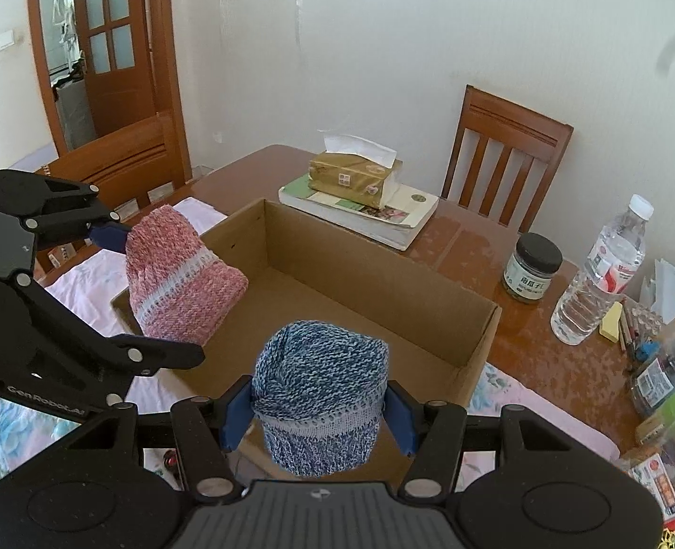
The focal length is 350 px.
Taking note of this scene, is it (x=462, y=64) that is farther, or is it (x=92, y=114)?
(x=92, y=114)

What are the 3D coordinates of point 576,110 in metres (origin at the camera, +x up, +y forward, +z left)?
(0.541, 0.847, -0.768)

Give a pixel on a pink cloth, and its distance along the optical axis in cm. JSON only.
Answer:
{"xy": [91, 273], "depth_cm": 43.4}

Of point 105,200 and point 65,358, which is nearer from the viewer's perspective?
point 65,358

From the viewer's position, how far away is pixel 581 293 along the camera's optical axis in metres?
0.37

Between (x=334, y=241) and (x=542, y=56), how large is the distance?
1041 mm

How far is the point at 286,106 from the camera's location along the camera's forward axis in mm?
1518

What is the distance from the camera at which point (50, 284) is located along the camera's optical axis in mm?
412

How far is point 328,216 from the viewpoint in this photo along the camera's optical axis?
0.56 m

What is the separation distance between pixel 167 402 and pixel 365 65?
1.33 meters

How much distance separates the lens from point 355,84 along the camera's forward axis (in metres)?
1.28

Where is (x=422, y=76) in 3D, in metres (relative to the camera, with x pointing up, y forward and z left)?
(0.720, 1.110, -0.313)

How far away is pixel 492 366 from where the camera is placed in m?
0.37

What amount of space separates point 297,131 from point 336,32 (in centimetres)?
53.5

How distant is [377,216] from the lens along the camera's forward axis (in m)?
0.53

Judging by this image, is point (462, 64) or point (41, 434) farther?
point (462, 64)

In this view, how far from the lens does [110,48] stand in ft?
5.12

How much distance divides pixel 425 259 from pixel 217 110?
69.30 inches
